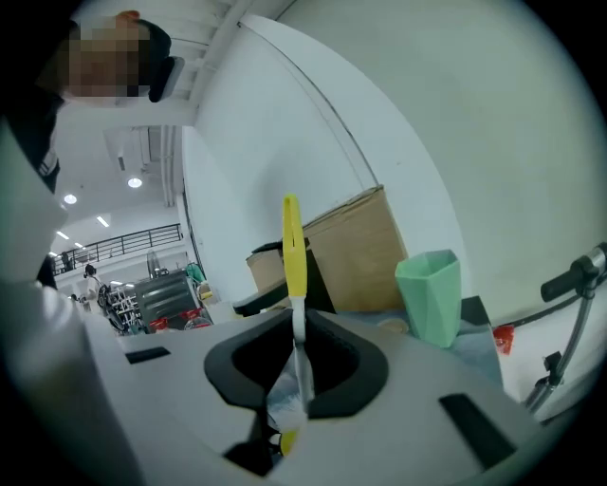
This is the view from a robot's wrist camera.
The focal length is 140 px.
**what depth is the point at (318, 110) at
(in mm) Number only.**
279

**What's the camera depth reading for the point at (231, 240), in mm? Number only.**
795

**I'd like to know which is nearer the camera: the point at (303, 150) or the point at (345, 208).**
point at (345, 208)

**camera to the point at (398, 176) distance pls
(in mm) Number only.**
198

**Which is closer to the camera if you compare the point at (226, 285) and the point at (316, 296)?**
point at (316, 296)

